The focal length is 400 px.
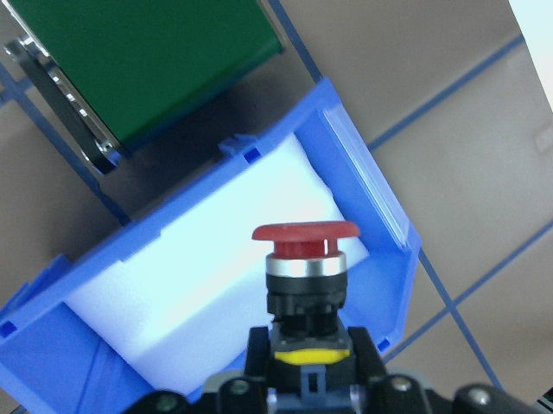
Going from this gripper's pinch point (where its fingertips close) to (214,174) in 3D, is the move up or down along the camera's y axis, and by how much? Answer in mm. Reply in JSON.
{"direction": "up", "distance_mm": 80}

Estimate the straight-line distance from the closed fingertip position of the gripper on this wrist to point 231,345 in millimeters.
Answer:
286

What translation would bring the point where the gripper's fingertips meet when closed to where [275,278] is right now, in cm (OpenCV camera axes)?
(-1.3, -3.3, -1.5)

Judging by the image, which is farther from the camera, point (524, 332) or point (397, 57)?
point (524, 332)

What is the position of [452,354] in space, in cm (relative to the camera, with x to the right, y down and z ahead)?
(22.9, 20.2, 53.6)

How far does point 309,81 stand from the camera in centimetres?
40.3

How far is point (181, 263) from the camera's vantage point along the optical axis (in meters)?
0.393

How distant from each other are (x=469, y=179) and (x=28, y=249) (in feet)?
1.581

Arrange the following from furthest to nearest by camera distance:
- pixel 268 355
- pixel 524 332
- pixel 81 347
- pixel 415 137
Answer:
pixel 524 332 → pixel 415 137 → pixel 81 347 → pixel 268 355

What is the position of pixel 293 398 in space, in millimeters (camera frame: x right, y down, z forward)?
(4, 62, 127)

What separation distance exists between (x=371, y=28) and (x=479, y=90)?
0.155m

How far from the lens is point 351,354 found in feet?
0.443

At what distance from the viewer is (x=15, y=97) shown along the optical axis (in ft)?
1.118

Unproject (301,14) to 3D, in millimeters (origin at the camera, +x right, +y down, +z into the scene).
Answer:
(20, -187, 391)

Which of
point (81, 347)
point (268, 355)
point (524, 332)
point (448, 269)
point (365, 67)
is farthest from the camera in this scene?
point (524, 332)

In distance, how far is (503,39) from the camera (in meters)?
0.460

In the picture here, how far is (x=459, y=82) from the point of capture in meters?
0.455

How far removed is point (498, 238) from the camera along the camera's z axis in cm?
51.6

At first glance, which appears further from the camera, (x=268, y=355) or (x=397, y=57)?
(x=397, y=57)

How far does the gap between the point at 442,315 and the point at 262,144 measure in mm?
377

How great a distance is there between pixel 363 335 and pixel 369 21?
36.2 cm

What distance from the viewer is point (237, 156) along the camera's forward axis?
27.6 centimetres

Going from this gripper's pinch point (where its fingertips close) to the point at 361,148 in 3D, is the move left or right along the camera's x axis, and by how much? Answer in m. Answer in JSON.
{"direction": "right", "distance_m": 0.068}

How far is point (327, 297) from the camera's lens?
141mm

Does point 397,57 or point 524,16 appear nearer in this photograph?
point 397,57

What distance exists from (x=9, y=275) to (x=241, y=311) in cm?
21.9

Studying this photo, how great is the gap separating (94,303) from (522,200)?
0.516m
